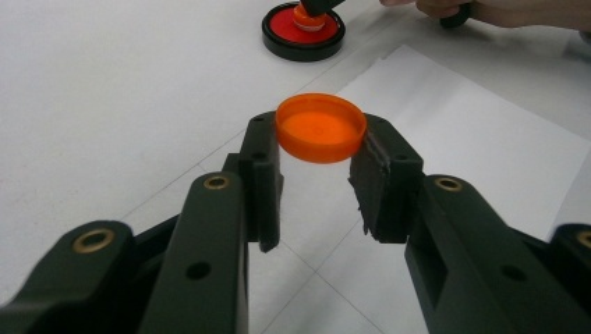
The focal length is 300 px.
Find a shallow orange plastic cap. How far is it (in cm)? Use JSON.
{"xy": [321, 123], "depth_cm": 11.7}
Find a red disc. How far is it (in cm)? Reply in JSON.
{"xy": [283, 27], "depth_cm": 24.5}
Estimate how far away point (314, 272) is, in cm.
14.8
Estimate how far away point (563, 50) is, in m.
0.267
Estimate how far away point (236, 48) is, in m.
0.246
